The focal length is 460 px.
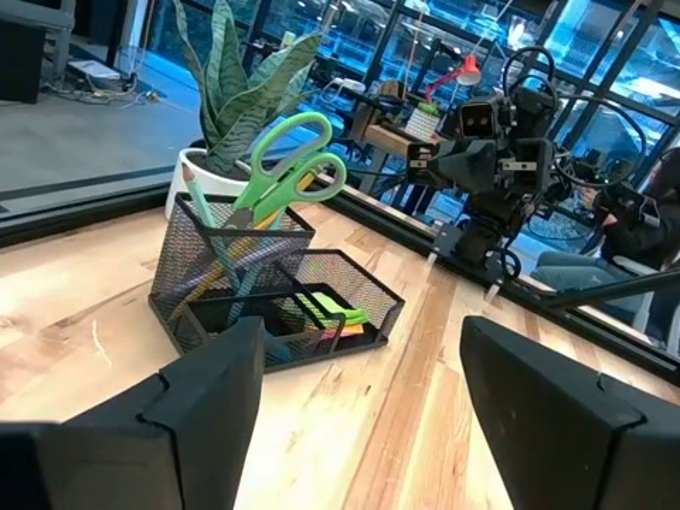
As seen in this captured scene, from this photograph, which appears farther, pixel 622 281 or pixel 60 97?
pixel 60 97

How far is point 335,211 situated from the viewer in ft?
2.597

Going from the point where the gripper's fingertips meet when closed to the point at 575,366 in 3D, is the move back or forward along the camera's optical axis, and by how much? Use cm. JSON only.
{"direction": "back", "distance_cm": 3.1}

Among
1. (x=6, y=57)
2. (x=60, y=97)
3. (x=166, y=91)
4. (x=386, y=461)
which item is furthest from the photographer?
(x=166, y=91)

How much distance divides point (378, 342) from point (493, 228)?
1.228 feet

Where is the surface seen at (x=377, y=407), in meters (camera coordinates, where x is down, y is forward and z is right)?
(0.126, 0.379, 0.031)

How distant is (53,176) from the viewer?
7.702ft

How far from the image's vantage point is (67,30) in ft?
10.633

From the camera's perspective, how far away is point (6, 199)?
6.589 feet

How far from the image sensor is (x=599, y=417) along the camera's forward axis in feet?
0.205

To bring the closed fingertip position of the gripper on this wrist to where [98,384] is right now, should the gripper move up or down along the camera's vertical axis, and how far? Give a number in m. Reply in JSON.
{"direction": "down", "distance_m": 0.063}

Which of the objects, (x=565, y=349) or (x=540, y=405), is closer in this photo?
(x=540, y=405)

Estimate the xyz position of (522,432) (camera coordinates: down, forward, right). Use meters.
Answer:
(0.031, 0.081, 0.032)

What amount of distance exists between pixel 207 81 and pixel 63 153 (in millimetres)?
2656

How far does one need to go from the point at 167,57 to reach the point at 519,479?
5270mm

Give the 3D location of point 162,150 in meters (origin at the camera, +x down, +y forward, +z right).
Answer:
(-0.776, 3.373, -1.327)

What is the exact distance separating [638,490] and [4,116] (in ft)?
11.688

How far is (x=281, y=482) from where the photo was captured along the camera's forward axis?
10.92 inches

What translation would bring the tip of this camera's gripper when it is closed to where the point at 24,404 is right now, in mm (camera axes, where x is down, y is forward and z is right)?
(65, 143, -186)

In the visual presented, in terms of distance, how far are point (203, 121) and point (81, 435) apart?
49.2cm

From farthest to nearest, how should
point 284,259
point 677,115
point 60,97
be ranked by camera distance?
point 677,115 > point 60,97 > point 284,259

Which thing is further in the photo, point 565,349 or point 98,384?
point 565,349

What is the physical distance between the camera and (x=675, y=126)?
3.817 m

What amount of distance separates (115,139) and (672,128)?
4366 mm

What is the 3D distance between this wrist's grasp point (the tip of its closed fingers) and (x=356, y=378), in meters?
0.304

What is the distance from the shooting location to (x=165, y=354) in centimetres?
33.2

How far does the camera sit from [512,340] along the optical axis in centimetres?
9.0
